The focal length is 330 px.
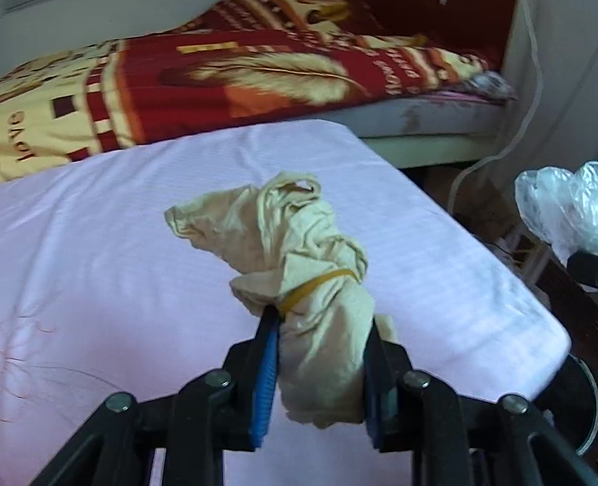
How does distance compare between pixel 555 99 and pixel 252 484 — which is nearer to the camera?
pixel 252 484

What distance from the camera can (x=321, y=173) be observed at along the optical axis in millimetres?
421

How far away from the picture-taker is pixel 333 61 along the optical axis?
0.62 metres

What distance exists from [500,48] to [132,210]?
1.11 m

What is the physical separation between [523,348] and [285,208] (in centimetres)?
23.7

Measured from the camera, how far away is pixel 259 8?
121.4 centimetres

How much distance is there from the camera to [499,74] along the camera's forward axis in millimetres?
808

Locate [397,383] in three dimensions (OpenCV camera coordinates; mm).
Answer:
(24, 36, 76)

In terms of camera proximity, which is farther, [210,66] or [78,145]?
[210,66]

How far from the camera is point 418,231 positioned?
336 mm

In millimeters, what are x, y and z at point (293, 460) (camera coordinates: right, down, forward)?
(-5, 130, 167)

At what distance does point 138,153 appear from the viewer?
45.9 centimetres

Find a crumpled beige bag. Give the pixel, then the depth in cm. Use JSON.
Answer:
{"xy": [304, 253], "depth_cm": 11.5}

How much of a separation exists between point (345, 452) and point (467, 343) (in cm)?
13.0

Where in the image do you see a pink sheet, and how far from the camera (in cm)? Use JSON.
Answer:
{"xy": [82, 253], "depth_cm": 29.0}

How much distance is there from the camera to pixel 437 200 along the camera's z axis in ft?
3.41

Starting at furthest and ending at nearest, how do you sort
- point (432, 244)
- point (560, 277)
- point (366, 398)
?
point (560, 277), point (432, 244), point (366, 398)

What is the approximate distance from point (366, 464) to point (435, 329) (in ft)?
0.40

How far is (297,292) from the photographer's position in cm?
10.7
